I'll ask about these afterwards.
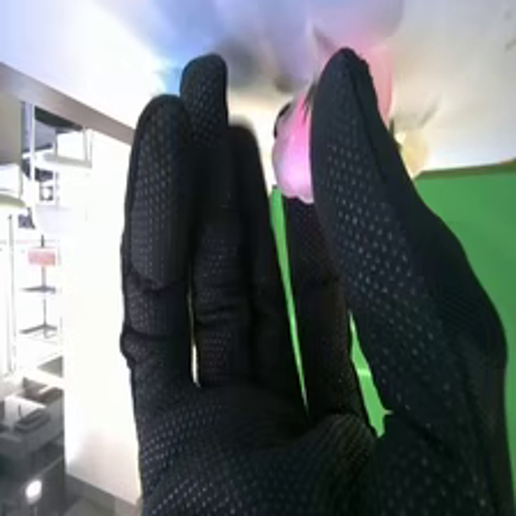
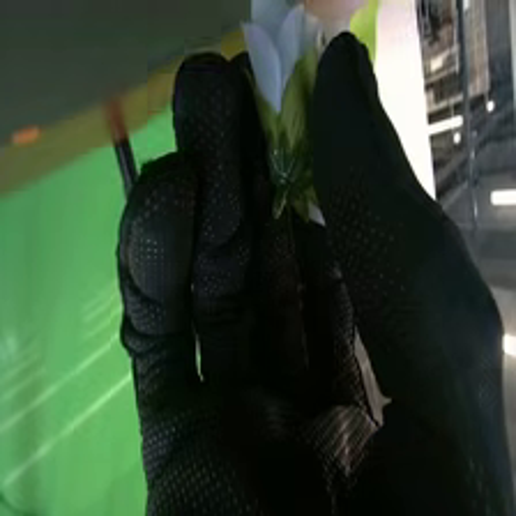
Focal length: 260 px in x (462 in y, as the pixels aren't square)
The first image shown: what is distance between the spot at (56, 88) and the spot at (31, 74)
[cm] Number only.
1.1
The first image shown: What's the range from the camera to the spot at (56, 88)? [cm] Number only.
13.8
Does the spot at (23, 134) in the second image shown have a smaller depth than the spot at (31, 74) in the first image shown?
No
